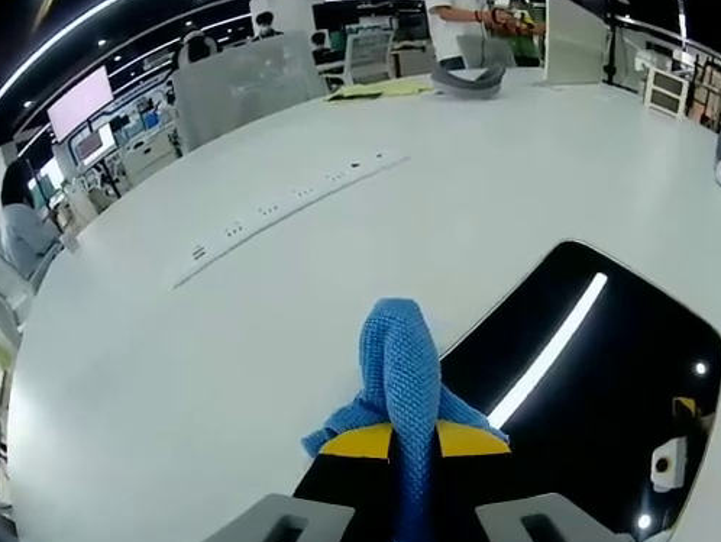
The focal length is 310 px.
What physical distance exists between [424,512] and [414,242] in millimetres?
184

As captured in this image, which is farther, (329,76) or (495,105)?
(329,76)

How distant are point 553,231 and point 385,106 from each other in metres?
0.502

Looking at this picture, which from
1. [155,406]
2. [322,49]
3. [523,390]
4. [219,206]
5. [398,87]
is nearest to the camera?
[523,390]

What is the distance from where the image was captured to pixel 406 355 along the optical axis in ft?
0.377

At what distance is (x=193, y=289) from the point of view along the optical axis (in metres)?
0.246

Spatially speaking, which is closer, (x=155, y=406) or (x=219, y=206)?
(x=155, y=406)

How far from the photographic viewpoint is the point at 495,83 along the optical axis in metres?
0.548

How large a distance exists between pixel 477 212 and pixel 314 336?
16.7 centimetres

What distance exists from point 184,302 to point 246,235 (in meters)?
0.089

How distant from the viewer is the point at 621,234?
7.59 inches

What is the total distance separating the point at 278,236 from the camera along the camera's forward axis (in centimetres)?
27.1

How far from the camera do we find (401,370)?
0.111 meters

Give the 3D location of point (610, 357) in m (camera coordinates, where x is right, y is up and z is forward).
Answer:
(0.135, -0.046, 0.121)

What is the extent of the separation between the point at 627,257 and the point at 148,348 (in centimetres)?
39.7

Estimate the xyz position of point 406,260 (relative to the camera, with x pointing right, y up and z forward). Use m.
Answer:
(0.032, 0.008, 0.216)

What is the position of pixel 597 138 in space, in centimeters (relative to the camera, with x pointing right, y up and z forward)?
(37.9, 23.2, 35.9)

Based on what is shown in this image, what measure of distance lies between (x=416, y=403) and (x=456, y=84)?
2.201 ft

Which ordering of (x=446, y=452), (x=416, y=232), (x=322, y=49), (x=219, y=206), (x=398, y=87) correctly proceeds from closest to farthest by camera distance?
(x=446, y=452)
(x=416, y=232)
(x=219, y=206)
(x=398, y=87)
(x=322, y=49)

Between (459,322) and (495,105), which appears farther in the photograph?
(495,105)

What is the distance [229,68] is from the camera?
737 millimetres

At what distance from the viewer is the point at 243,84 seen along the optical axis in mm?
784

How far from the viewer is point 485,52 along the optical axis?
115.1 centimetres
